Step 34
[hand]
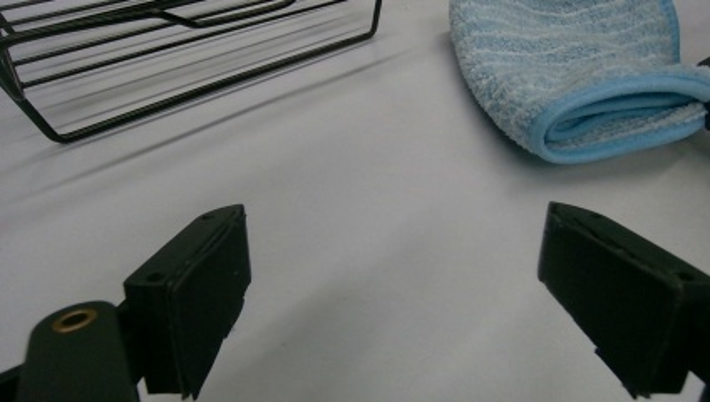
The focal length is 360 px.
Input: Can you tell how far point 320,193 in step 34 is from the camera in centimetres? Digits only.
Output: 16.8
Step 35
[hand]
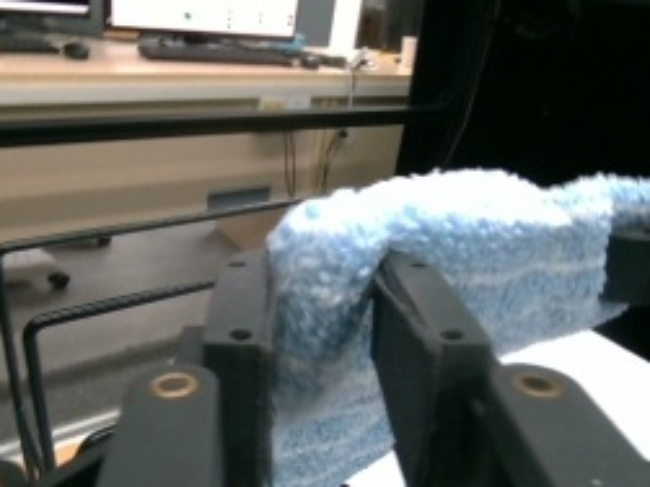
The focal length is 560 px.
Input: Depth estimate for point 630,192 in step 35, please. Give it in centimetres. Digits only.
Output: 16.5
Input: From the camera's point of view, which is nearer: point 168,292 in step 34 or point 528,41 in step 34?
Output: point 168,292 in step 34
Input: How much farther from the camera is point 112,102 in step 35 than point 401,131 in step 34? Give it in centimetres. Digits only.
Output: 104.4
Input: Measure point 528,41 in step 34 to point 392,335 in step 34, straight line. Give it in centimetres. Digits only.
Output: 19.9
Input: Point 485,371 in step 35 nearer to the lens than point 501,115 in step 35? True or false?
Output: true
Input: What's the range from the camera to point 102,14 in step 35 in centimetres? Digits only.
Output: 151.1
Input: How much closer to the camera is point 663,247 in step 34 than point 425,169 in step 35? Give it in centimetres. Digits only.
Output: 141.9
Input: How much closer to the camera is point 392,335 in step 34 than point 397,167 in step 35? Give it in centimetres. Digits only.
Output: 147.7
